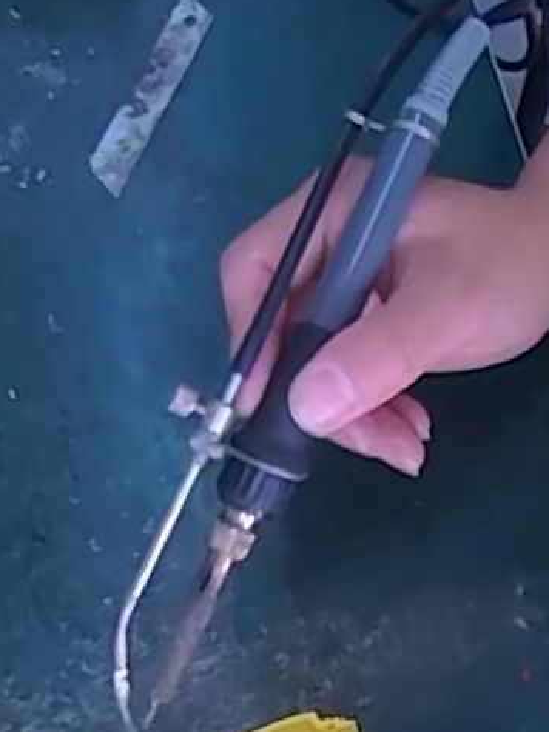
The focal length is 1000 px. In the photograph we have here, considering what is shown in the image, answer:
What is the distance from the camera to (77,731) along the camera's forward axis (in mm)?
314

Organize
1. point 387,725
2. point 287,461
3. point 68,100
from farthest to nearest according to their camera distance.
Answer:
point 68,100, point 387,725, point 287,461

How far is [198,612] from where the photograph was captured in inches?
10.58

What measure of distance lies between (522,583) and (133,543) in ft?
0.427

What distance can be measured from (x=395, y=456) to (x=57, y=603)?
0.417 ft

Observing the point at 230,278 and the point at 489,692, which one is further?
the point at 489,692

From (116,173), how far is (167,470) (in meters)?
0.126

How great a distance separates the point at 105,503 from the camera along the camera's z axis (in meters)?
0.345

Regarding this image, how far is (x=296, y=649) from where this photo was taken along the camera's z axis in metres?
0.321

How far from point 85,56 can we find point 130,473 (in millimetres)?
185

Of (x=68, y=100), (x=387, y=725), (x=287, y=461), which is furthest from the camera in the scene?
(x=68, y=100)

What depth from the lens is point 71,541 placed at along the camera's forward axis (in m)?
0.338

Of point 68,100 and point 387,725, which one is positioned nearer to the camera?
point 387,725

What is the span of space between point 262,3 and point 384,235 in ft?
0.696

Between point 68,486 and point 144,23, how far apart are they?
0.666ft

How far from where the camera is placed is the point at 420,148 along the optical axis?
26.7 centimetres

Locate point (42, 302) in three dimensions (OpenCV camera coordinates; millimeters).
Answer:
(-86, -24, 373)

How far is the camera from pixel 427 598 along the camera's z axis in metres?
0.326

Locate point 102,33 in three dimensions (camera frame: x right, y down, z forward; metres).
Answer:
(-0.073, -0.142, 0.424)

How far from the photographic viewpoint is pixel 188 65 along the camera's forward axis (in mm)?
418

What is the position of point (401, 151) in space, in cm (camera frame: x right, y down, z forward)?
(3.4, -5.8, 26.6)

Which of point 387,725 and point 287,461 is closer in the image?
point 287,461

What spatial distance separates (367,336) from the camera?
258mm
